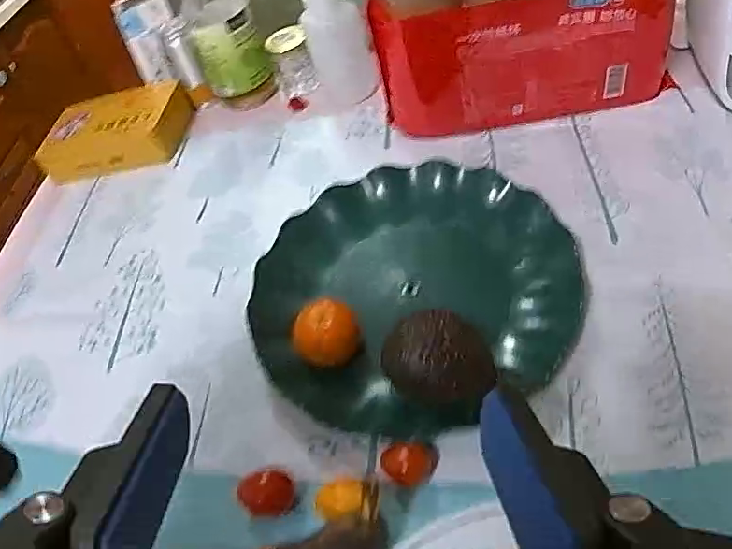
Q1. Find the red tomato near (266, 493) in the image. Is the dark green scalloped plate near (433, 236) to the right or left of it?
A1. right

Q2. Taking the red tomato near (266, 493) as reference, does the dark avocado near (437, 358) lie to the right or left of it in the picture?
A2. right

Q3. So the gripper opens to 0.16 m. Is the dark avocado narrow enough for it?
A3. Yes.

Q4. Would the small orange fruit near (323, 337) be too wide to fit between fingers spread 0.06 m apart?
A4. No.

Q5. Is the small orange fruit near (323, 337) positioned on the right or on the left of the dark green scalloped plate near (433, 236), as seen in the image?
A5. left

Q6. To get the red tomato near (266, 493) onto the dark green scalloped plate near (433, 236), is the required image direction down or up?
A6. up

